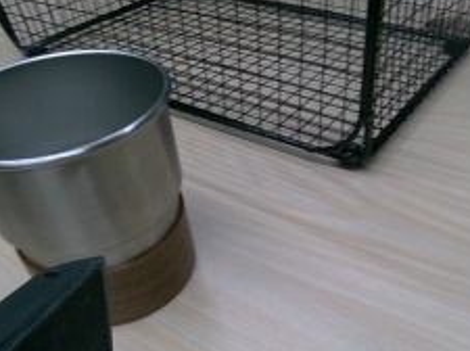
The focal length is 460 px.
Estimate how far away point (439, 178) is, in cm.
24.7
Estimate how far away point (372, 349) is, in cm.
17.4
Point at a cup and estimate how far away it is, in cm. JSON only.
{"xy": [76, 166], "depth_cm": 13.0}
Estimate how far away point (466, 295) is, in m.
0.190
